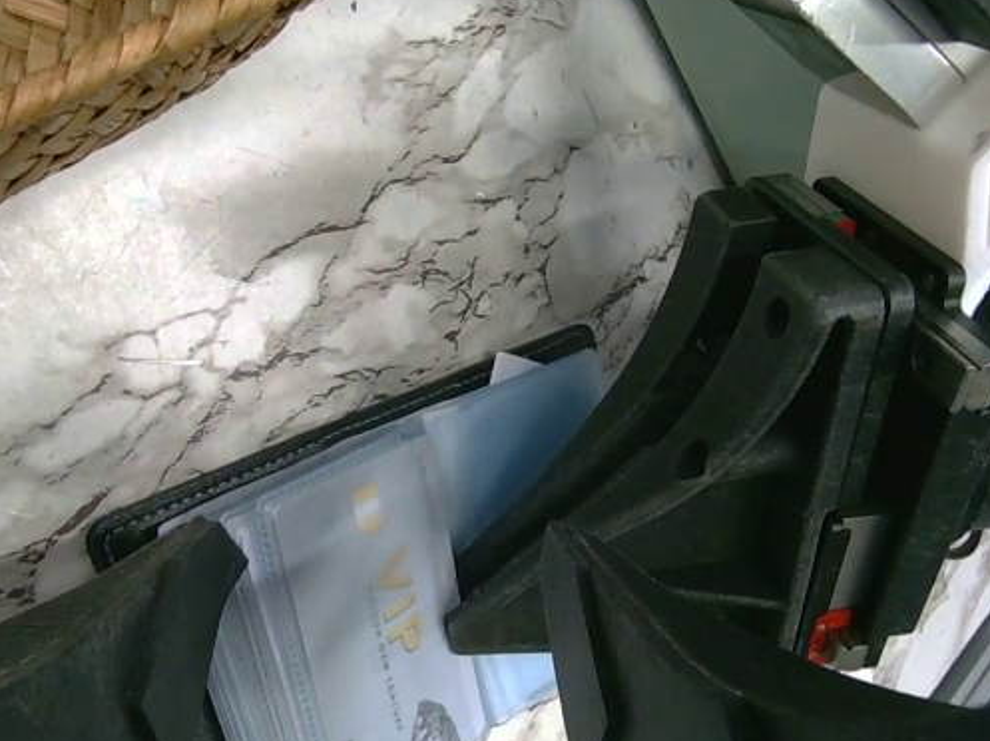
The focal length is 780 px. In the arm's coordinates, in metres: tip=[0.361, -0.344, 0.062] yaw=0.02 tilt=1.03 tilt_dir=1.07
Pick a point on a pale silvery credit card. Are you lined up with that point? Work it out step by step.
Pale silvery credit card: pixel (363, 538)
Where the gripper would land if it went straight down: (315, 528)
Gap right in the image ≈ 0.015 m
Gap up in the image ≈ -0.003 m
Image right, in the arm's axes = (cos(yaw), sin(yaw)) = (cos(0.02), sin(0.02)) = (1.000, 0.020)
Image up, in the arm's axes = (-sin(yaw), cos(yaw)) = (-0.020, 1.000)
Move = gap right · image right + gap up · image up = 0.015 · (1.000, 0.020) + (-0.003) · (-0.020, 1.000) = (0.015, -0.003) m
Target = tip + move = (0.361, -0.344) + (0.015, -0.003) = (0.376, -0.347) m
Length of the move = √(0.015² + (-0.003)²) = 0.015 m
Lined up (within 0.02 m)? 0.015 < 0.02, so yes
